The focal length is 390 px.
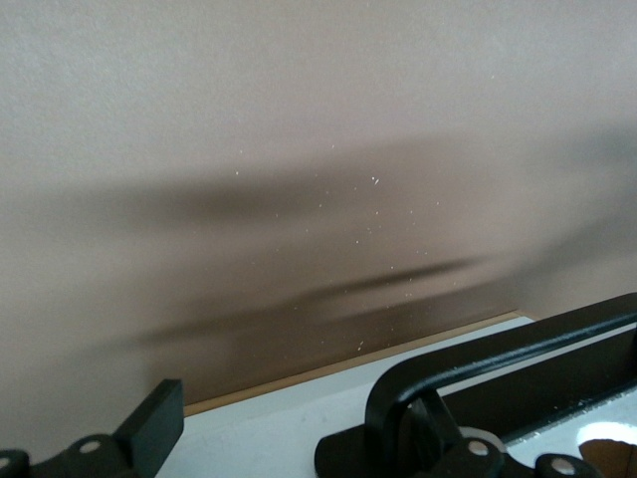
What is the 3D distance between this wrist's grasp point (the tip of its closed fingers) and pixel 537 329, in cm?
9.9

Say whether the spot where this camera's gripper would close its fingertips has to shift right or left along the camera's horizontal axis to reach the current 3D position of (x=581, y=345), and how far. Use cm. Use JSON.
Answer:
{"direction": "right", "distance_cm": 12.4}

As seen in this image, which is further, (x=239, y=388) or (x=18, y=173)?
(x=239, y=388)

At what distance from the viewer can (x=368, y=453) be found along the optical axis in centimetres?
13.7

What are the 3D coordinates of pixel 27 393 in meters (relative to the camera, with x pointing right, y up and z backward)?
(-0.182, -0.093, -0.236)

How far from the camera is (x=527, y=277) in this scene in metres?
0.395

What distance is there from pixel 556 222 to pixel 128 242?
1.271 ft

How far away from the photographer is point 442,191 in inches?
12.59

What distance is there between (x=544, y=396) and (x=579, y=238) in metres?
0.320

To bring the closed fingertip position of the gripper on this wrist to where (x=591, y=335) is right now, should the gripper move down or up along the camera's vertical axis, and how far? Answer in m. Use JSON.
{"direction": "up", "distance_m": 0.027}

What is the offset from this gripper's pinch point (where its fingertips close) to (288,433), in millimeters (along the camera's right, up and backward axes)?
(-13, -68, -99)

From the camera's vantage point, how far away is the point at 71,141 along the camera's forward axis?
20.9cm

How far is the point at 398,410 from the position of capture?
0.126 metres

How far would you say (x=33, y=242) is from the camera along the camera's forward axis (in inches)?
8.48

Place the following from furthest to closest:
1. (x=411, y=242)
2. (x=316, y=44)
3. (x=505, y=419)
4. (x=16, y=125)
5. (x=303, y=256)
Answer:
(x=411, y=242)
(x=303, y=256)
(x=316, y=44)
(x=16, y=125)
(x=505, y=419)

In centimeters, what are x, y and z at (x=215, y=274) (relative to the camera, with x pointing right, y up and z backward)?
(-7.2, -2.1, -26.3)

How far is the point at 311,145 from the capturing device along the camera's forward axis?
264 millimetres

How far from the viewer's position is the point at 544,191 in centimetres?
36.8

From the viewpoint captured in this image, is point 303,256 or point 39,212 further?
point 303,256

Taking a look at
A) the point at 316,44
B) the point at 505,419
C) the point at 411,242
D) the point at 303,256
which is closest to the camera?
the point at 505,419

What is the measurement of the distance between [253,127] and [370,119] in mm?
86

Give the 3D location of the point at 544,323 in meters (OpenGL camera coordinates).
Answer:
(0.087, -0.031, -0.149)

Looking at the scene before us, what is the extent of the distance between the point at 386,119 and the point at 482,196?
0.120 metres

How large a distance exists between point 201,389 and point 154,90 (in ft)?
0.678

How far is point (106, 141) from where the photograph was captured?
216mm

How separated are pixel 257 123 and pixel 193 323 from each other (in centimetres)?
14.2
